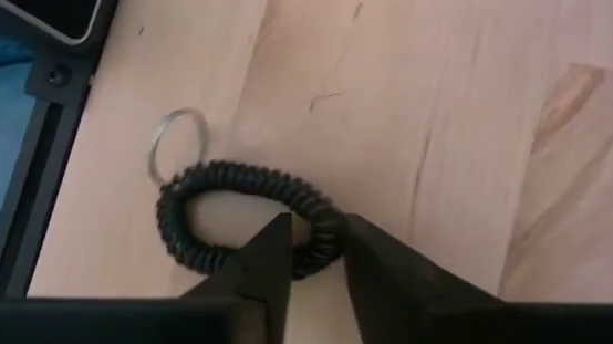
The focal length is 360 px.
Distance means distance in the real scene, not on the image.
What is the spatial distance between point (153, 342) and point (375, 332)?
0.192ft

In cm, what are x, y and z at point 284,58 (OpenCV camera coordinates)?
(-0.7, -3.7, 11.4)

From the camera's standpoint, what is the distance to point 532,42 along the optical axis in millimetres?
107

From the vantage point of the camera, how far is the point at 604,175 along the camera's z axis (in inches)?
4.00

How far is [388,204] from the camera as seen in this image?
10.7 centimetres

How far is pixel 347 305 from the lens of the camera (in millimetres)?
106

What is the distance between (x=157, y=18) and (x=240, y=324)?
0.377ft

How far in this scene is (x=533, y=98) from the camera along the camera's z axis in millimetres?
105

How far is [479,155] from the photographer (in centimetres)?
10.6

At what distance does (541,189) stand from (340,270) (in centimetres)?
6.1

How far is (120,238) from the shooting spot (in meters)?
0.115

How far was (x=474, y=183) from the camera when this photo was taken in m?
0.105

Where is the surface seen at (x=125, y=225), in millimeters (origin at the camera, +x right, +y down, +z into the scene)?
(-60, 18, 116)

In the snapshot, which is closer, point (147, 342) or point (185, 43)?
point (147, 342)

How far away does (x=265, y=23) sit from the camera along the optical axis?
0.116 m

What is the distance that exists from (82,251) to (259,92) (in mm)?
80

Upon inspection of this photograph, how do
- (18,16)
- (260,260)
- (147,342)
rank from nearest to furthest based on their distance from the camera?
(147,342)
(260,260)
(18,16)

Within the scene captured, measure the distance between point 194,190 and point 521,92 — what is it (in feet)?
0.330

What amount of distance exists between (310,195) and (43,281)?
0.319 feet

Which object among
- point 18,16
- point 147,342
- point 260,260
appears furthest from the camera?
point 18,16

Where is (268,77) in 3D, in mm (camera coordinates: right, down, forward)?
(-12, -30, 114)

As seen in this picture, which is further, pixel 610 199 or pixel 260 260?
pixel 610 199
